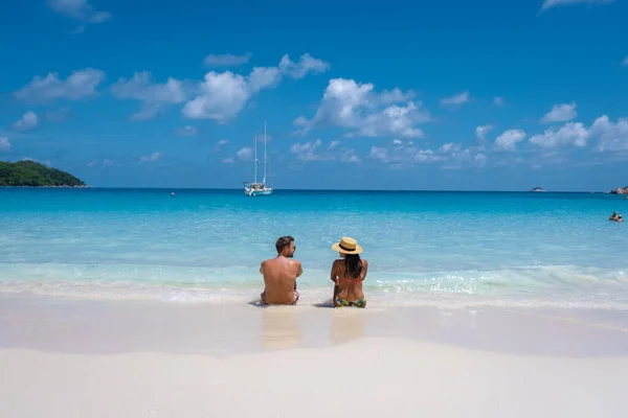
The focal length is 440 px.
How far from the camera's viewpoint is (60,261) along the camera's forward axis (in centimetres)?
1197

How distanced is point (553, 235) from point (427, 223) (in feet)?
26.2

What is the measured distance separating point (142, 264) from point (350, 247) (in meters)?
7.09

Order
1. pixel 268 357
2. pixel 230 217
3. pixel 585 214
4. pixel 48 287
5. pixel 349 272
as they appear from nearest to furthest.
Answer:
pixel 268 357
pixel 349 272
pixel 48 287
pixel 230 217
pixel 585 214

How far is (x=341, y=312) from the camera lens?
6.94 meters

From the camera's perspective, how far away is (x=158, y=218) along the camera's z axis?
2781 cm

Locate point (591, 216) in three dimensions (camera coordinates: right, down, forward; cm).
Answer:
(2163, 61, 3425)

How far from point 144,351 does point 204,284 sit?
4553 mm

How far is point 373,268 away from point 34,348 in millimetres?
8323

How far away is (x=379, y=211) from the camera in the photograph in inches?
1603

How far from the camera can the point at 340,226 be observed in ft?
79.1

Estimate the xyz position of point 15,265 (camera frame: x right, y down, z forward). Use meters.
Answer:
(-7.58, 1.45, 11.16)

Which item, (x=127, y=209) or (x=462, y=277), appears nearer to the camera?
(x=462, y=277)

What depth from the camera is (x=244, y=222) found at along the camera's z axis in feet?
85.3

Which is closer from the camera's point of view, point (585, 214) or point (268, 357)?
point (268, 357)

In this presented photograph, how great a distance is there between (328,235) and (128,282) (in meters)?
10.6

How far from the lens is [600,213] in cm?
3928

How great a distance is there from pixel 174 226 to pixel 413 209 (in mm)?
28961

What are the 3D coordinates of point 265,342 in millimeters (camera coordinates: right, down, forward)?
(-601, 1647, 5430)

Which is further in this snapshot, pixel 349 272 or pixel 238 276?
pixel 238 276

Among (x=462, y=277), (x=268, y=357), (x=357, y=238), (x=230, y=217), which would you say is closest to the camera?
(x=268, y=357)

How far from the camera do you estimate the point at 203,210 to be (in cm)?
3912

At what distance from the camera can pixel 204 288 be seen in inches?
358
